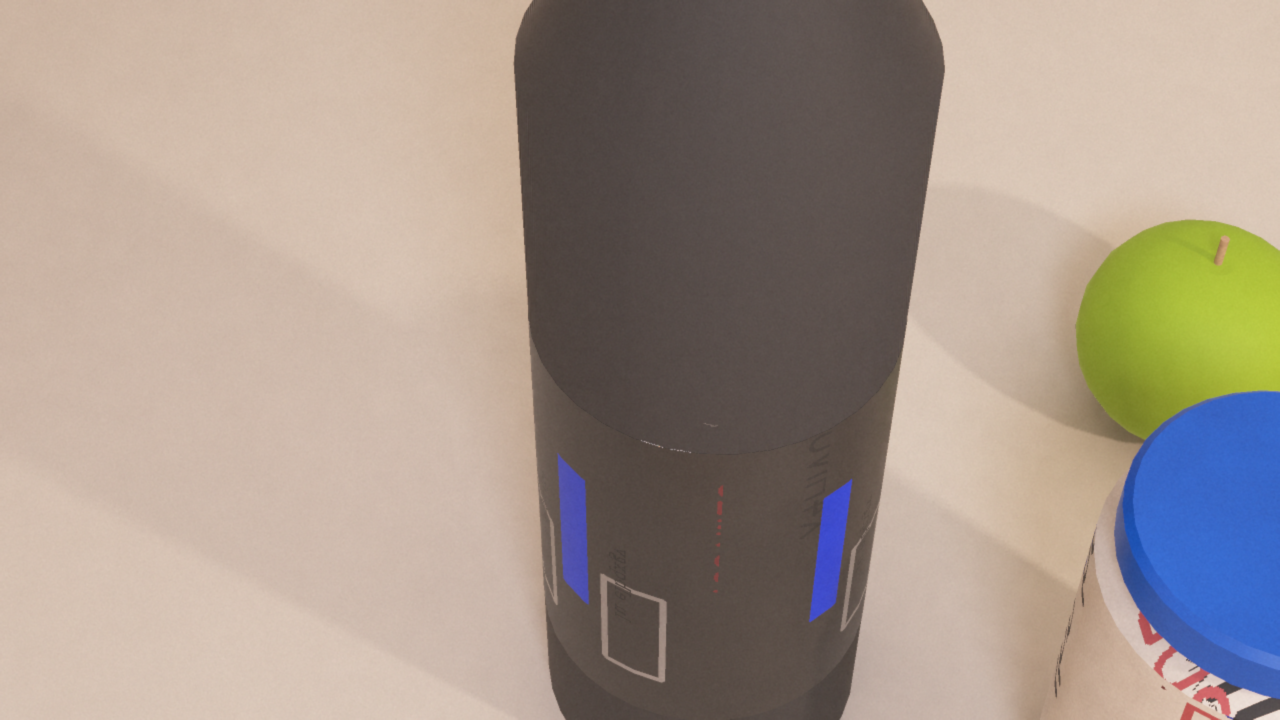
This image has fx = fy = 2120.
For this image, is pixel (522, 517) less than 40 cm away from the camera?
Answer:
No.
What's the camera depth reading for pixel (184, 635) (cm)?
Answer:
61.6 cm.
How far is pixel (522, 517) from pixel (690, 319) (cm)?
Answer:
22.4 cm.
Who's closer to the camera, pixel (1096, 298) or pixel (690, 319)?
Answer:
Pixel (690, 319).
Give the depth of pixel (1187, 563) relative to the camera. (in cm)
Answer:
46.7 cm.
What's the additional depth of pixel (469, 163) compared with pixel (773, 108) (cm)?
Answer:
34.2 cm.
